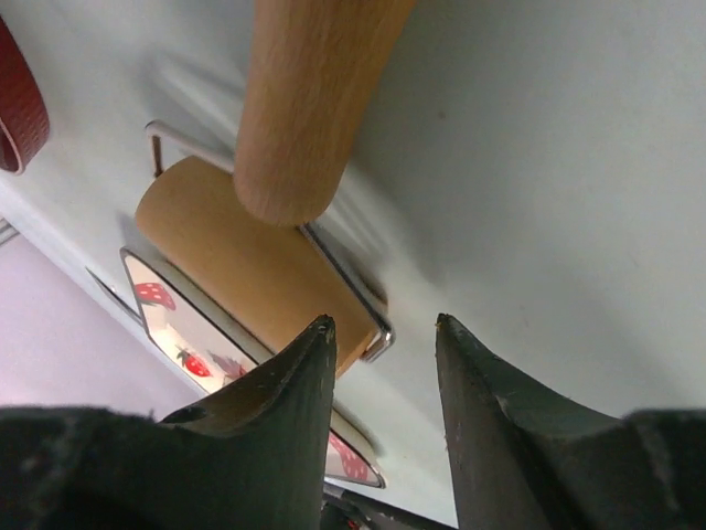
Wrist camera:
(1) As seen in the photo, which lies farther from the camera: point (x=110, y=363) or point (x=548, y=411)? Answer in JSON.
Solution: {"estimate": "point (x=110, y=363)"}
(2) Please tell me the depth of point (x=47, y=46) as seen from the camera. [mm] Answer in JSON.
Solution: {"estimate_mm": 229}
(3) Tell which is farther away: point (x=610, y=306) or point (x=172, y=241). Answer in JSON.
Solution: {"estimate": "point (x=172, y=241)"}
